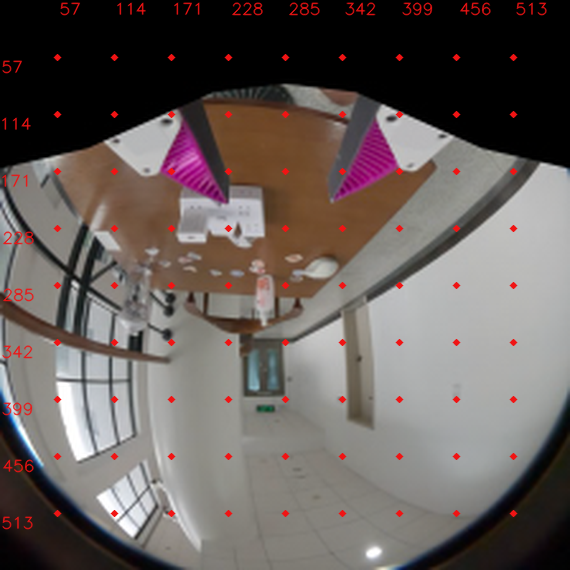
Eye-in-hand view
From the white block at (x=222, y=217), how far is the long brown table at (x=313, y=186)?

0.5 feet

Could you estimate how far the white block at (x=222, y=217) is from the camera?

1.2 feet

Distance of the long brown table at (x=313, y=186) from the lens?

1.1 feet

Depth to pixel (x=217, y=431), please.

4.8 feet

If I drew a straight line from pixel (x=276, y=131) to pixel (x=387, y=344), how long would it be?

9.6 feet

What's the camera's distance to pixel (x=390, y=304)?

8.7 feet

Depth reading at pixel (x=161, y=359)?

4.3 feet

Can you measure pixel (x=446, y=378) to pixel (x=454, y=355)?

0.8 feet

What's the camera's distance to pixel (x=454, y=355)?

5.0 feet

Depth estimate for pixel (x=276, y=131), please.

0.8 feet

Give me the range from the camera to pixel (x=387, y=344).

8.7 feet

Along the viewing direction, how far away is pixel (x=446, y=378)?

5.1 feet

